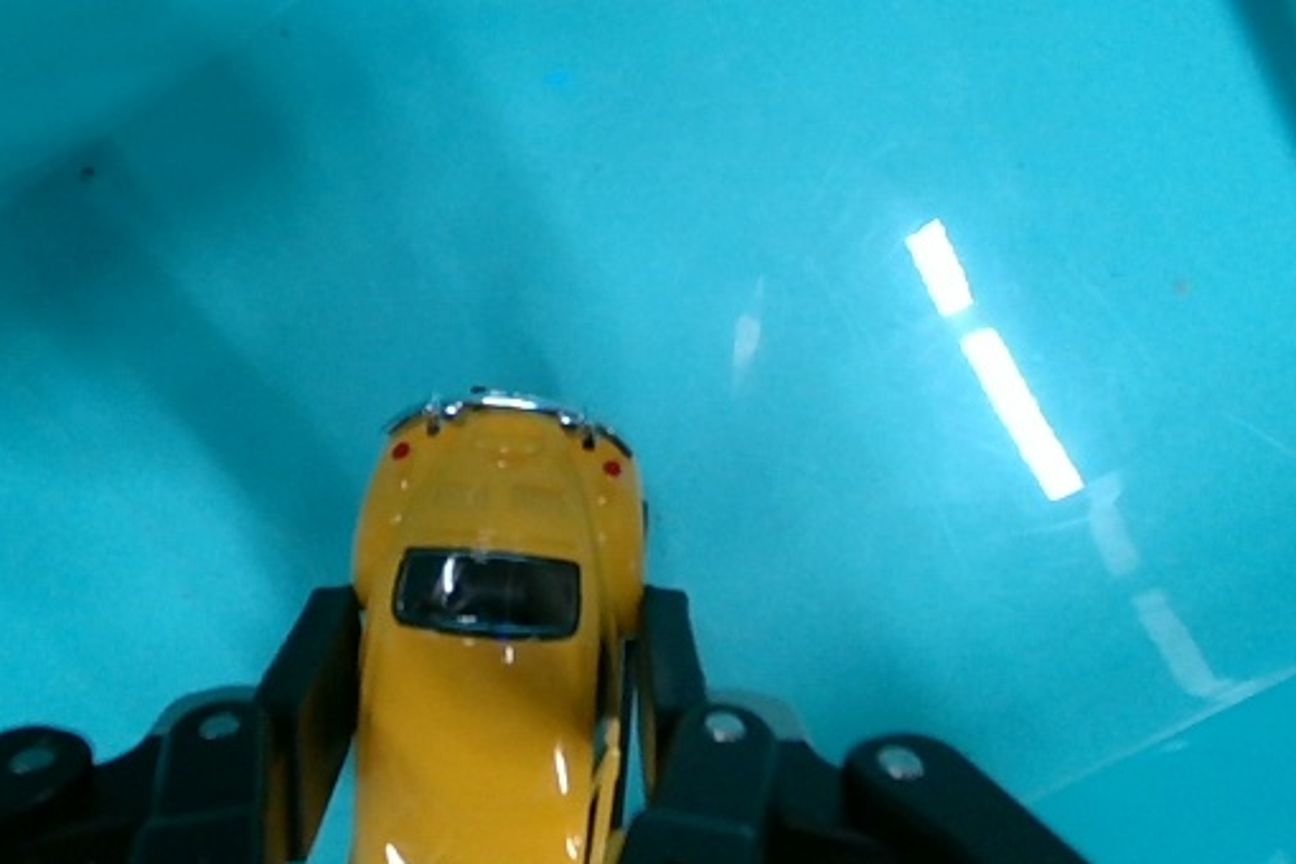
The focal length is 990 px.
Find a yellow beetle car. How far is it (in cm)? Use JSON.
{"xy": [501, 527], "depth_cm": 14.0}
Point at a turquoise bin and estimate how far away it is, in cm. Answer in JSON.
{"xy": [819, 80], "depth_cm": 17.4}
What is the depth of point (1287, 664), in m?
0.20
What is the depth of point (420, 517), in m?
0.14
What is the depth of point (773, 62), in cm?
17.3
